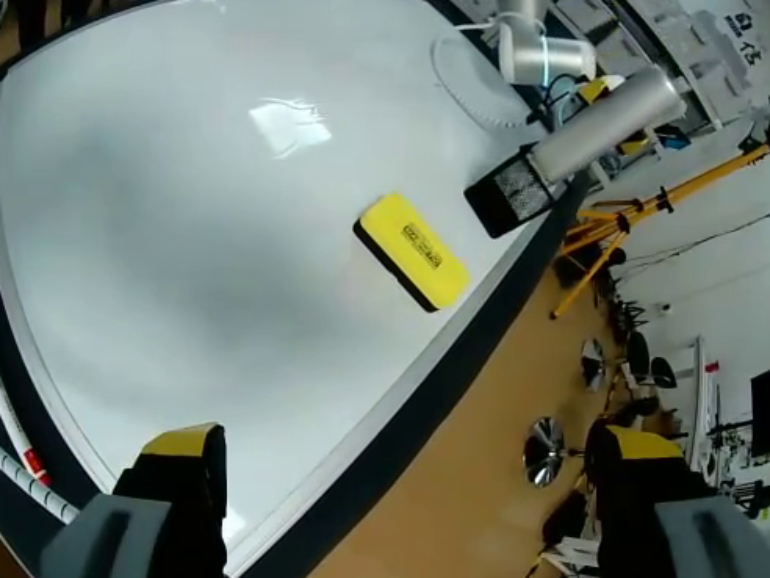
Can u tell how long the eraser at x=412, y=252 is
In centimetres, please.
11.2 centimetres
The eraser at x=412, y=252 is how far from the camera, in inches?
11.0 inches
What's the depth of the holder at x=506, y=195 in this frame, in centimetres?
35.9 centimetres
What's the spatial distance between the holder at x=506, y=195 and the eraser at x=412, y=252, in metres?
0.155 metres
